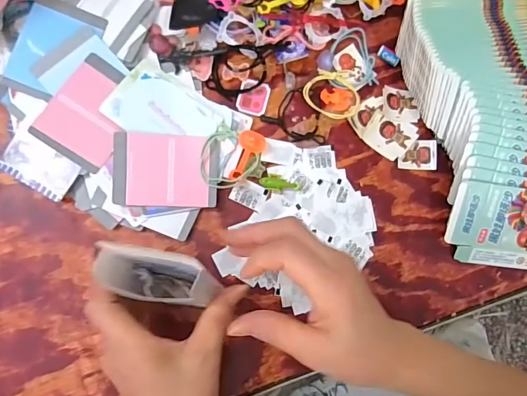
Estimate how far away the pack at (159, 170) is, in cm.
37.6
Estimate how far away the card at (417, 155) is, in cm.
42.2
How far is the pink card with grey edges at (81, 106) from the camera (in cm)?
36.4
